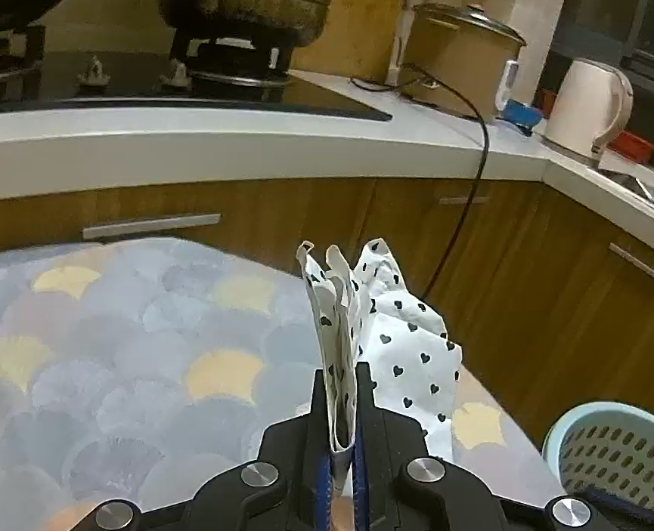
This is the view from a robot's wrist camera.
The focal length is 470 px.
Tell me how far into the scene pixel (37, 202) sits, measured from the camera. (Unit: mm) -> approximately 346 mm
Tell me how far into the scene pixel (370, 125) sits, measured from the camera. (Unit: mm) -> approximately 596 mm
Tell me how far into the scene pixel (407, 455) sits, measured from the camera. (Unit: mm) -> approximately 90 mm
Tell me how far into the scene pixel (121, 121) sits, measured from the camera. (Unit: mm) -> approximately 381 mm
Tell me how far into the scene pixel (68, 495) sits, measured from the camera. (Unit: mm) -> approximately 194 mm
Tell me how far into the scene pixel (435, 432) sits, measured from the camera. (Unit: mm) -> approximately 143 mm
